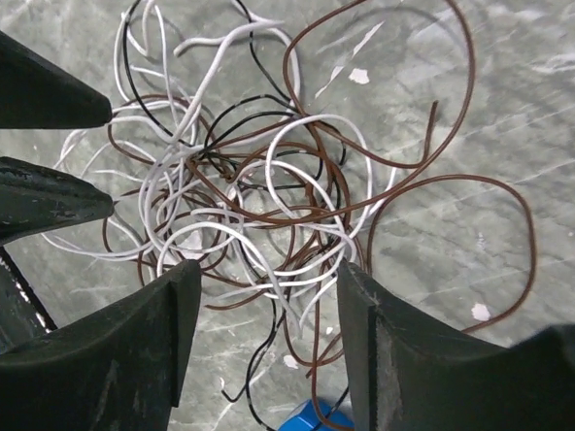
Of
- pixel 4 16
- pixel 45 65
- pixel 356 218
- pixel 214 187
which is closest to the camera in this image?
pixel 45 65

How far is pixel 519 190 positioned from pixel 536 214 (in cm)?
1.1

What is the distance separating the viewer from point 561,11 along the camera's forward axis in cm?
15.1

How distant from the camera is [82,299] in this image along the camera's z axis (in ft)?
0.899

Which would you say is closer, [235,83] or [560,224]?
[560,224]

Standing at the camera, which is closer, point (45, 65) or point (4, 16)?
point (45, 65)

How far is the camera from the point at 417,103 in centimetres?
17.5

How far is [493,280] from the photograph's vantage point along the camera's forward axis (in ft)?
0.561

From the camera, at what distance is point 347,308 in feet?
0.360

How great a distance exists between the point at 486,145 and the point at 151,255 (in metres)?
0.183

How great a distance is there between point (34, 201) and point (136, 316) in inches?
2.23

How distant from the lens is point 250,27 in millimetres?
197

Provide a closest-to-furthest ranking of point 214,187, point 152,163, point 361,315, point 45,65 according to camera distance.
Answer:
point 361,315 < point 45,65 < point 214,187 < point 152,163

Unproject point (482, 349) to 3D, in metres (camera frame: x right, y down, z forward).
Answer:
(0.030, 0.021, 0.065)

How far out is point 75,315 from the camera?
0.916 ft

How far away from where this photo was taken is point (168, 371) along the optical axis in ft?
0.333

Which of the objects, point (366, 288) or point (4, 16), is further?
point (4, 16)

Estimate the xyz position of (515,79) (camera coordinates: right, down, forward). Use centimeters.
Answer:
(8.6, -5.2, 15.9)

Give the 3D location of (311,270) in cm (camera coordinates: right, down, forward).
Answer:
(1.1, 2.7, 20.4)

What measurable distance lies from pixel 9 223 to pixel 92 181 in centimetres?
13.8

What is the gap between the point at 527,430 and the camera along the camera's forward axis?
3.6cm

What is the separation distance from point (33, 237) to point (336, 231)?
0.219 metres

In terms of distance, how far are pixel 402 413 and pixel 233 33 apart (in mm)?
183
